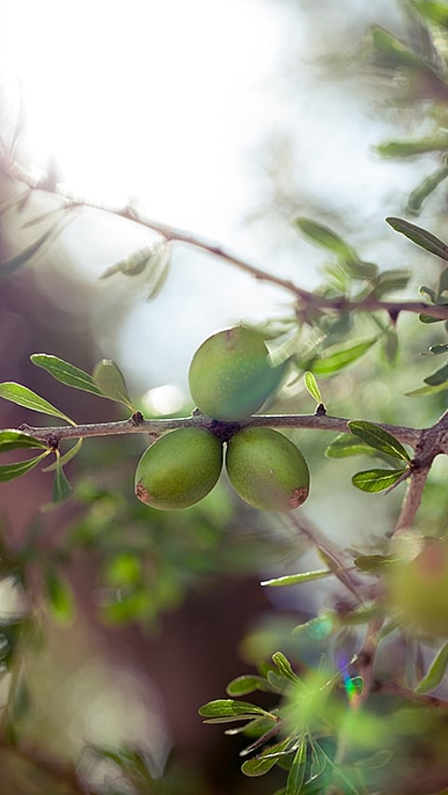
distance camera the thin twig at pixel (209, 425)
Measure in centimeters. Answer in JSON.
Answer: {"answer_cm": 32.4}
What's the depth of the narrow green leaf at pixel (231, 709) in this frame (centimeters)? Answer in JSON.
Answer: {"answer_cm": 33.6}
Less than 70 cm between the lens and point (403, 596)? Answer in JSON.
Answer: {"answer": true}
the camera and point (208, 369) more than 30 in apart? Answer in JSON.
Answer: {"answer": false}
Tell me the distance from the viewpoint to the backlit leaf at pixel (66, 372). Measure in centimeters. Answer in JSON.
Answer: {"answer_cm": 33.5}
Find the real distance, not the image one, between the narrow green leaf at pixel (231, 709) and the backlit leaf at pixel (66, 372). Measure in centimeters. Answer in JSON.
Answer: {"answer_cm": 11.1}
